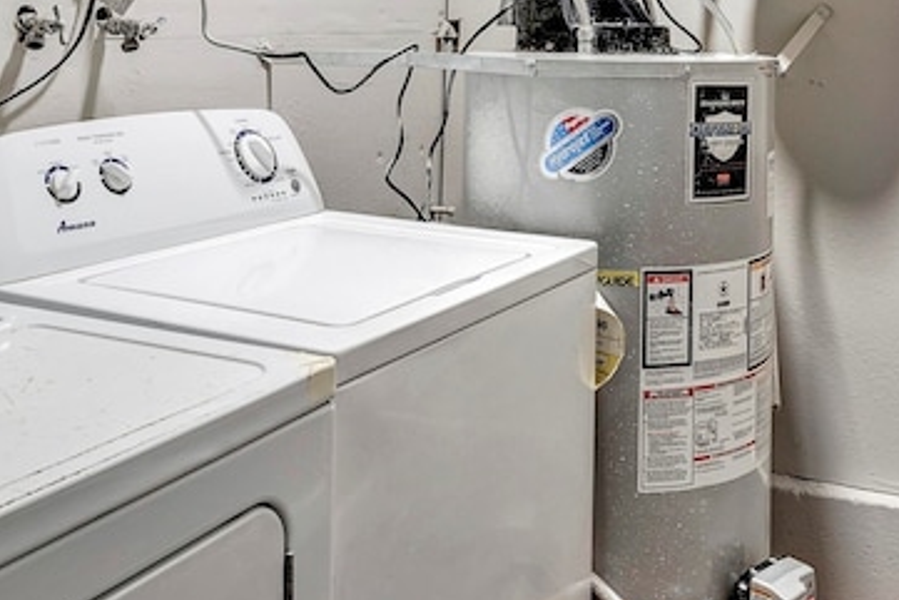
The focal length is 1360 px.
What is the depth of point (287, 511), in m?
1.450
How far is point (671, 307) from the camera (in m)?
2.231
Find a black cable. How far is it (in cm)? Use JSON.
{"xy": [58, 63], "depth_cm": 218.0}
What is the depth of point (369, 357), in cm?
156.6
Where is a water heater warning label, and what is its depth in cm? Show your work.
Location: (706, 374)
Endpoints: (691, 489), (718, 265)
Span in the image = √((718 - 691)² + (489 - 265)²) = 226 px
Real span ≈ 37.8 cm
Distance = focal length · real span / span in the image = 1360 · 37.8 / 226 = 227.5 cm
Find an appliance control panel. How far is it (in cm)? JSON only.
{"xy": [115, 190], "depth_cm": 200.1}
